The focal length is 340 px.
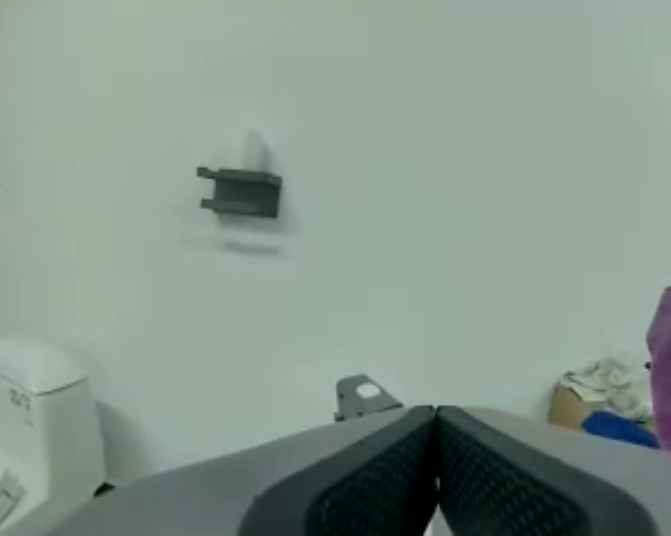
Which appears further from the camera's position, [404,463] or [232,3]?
[232,3]

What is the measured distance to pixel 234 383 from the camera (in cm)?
89.7

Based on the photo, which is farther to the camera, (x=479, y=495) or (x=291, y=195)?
(x=291, y=195)

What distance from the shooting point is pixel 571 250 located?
682 millimetres

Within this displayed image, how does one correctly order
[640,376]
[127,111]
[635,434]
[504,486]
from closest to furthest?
1. [504,486]
2. [635,434]
3. [640,376]
4. [127,111]

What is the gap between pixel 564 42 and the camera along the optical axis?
615mm

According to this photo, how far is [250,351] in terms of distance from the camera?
875mm

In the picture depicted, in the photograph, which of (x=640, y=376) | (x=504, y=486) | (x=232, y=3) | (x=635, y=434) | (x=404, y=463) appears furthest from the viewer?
(x=232, y=3)

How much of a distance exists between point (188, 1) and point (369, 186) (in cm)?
72.8

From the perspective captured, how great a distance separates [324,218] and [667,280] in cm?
90.6

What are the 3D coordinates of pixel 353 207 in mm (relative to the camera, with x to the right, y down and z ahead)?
(38, -136, 777)

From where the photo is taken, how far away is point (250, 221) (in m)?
0.83

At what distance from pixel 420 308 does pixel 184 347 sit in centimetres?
61.2

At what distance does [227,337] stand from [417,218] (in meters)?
0.55

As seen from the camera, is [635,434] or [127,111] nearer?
[635,434]

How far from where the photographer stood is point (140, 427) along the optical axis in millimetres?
989

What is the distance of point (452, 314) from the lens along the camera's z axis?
76.2 centimetres

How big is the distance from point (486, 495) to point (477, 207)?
0.73 m

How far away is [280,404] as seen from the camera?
87.9 cm

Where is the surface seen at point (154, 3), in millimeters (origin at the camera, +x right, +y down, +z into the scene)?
(-559, -714, 823)

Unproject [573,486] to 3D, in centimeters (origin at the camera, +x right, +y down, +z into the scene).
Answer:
(4.5, 4.7, 5.3)

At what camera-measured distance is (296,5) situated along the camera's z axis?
743 millimetres

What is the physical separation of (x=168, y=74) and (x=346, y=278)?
704 millimetres
